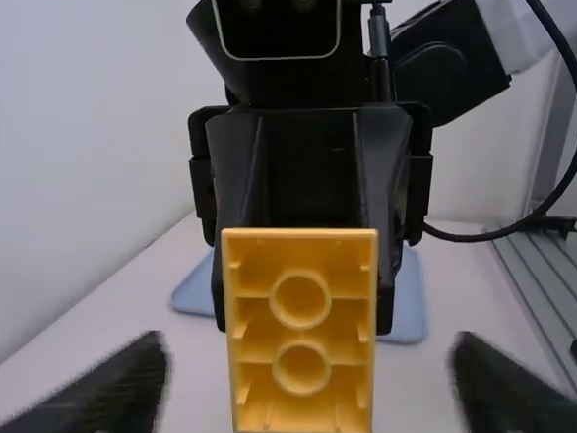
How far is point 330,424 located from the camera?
0.081 m

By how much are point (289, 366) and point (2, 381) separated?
534 millimetres

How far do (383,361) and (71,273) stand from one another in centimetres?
48.9

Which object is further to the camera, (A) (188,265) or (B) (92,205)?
(A) (188,265)

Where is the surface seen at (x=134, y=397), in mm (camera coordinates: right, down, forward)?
(-32, 38, 82)

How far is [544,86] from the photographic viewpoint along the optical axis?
77.3 cm

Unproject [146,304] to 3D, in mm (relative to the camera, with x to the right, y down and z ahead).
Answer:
(-220, 136, 604)

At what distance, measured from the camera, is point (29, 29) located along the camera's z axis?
20.62 inches

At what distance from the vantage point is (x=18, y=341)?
1.749ft

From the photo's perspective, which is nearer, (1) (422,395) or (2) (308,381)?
(2) (308,381)

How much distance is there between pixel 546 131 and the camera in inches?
30.72

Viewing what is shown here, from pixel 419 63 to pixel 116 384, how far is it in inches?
7.89

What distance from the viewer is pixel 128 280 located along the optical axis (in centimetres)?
66.7

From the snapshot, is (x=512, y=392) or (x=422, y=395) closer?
(x=512, y=392)

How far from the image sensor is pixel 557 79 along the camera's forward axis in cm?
74.0

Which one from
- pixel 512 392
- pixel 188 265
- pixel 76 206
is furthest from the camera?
pixel 188 265

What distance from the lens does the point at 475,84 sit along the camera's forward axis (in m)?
0.210

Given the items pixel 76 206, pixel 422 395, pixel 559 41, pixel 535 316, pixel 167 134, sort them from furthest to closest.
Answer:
pixel 167 134, pixel 76 206, pixel 535 316, pixel 422 395, pixel 559 41

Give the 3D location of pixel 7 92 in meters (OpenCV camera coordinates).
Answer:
(-0.358, -0.158, 0.500)

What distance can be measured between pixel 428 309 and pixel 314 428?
0.550 m

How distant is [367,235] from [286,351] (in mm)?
29

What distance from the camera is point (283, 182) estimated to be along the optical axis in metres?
0.157

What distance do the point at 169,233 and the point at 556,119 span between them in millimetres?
853
